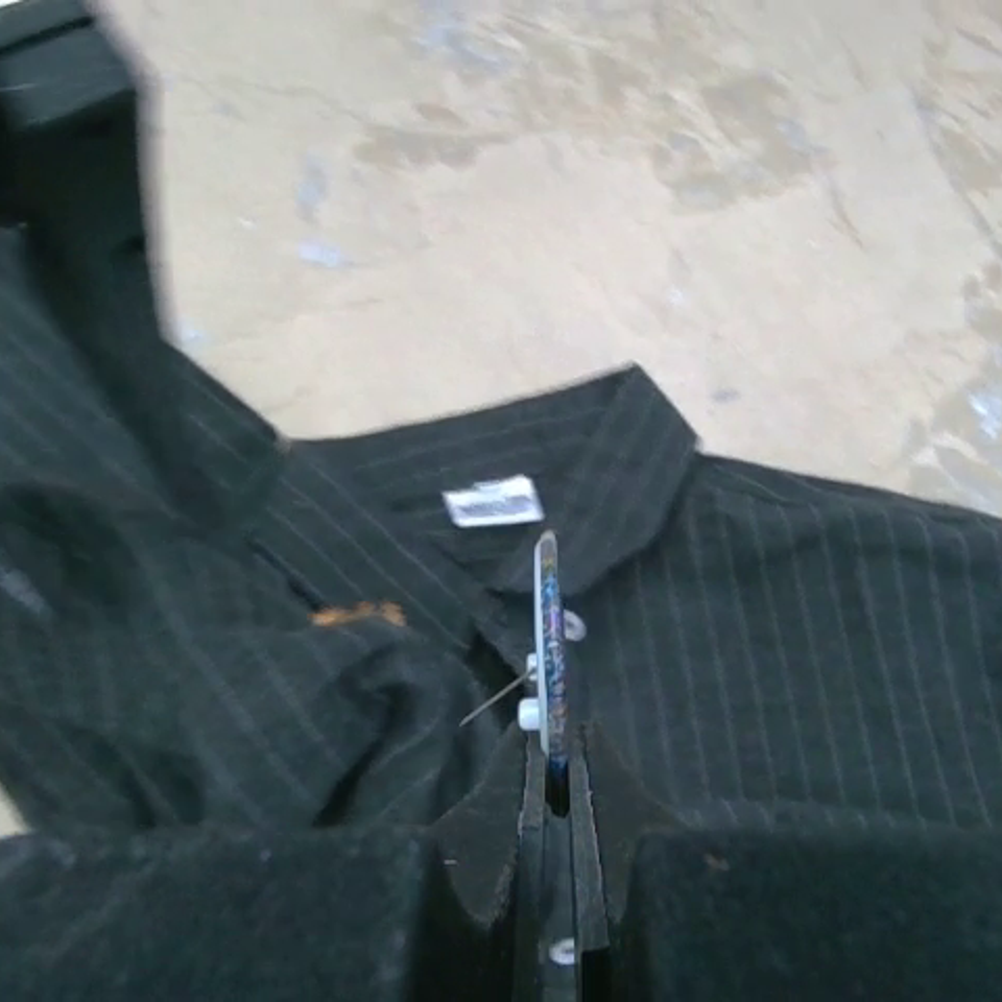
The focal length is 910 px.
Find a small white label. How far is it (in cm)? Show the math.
Location: (499, 502)
Opposite edges: (450, 513), (536, 497)
Span in pixels = sqrt((536 - 450)**2 + (513 - 497)**2) = 87 px
True span ~ 3.4 cm
Depth = focal length * true span / span in pixels = 910 * 3.4 / 87 = 35.6 cm
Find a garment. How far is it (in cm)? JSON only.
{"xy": [861, 662], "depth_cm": 32.6}
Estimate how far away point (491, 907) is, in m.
0.068
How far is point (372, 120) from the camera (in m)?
0.440
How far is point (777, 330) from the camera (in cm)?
38.9
